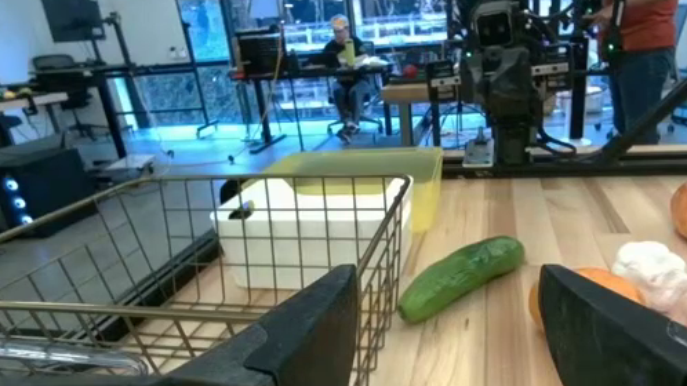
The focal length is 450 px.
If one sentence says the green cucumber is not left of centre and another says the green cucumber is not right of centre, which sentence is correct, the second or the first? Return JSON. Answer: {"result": "the first"}
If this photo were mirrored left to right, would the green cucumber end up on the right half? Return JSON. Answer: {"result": "no"}
